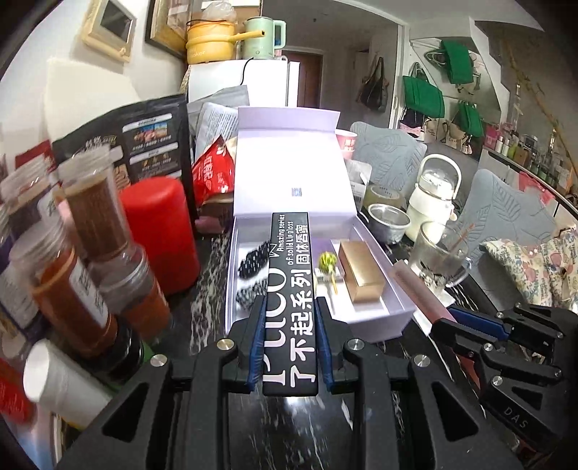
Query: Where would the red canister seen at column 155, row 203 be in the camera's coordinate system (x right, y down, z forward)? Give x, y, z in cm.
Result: [-15.1, -4.8, 21.8]
